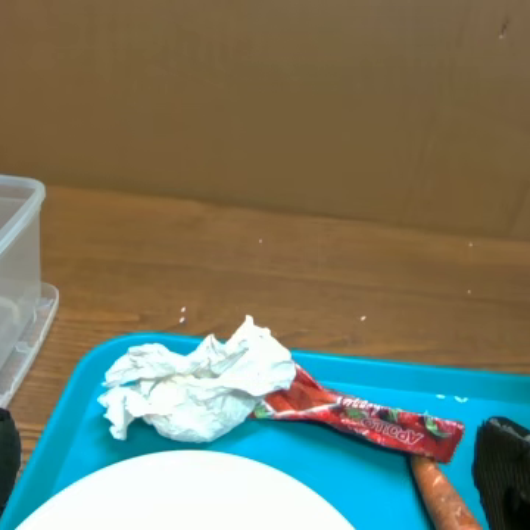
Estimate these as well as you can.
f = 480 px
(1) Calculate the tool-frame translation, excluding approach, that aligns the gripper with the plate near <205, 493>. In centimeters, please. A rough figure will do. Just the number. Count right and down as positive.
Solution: [-2, 14]
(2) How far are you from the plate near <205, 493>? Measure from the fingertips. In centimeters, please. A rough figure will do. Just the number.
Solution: 17
